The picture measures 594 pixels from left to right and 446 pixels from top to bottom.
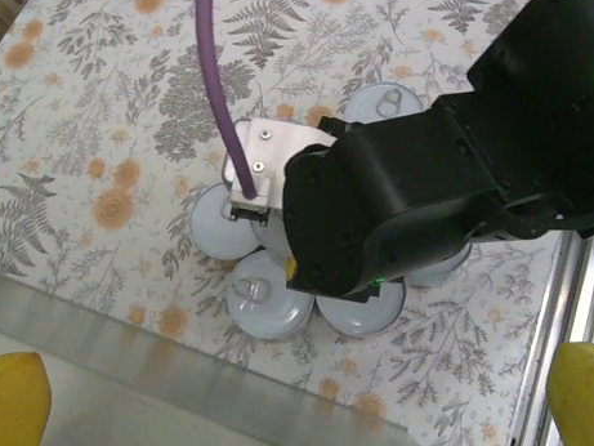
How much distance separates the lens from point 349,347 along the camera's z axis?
46.7 centimetres

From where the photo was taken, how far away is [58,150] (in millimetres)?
570

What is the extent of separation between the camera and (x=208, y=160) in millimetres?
542

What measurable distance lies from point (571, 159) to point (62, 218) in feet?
1.67

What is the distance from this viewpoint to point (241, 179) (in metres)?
0.24

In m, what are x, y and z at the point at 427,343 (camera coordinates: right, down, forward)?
(0.116, 0.107, 0.460)

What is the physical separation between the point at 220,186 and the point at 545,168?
318mm

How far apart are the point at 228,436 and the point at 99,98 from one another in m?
0.55

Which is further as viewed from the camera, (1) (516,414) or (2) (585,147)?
(1) (516,414)

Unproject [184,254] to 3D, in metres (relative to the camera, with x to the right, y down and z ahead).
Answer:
(-0.115, 0.032, 0.514)

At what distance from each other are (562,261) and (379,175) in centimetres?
37.2

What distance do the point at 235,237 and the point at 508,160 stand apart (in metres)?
0.29

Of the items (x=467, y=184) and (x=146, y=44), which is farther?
(x=146, y=44)

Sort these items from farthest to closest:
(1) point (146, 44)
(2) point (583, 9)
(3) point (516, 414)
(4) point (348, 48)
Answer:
(1) point (146, 44) > (4) point (348, 48) > (3) point (516, 414) > (2) point (583, 9)

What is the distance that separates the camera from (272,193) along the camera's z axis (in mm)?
274

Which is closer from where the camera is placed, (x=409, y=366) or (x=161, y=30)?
(x=409, y=366)

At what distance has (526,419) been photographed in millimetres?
431

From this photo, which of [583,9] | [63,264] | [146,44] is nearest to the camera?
[583,9]

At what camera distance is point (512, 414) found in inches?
17.10

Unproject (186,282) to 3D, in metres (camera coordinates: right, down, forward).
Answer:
(-0.111, 0.059, 0.504)

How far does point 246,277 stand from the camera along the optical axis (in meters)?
0.43

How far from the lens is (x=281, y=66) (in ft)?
1.86

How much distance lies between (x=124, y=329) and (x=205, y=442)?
34.2 centimetres
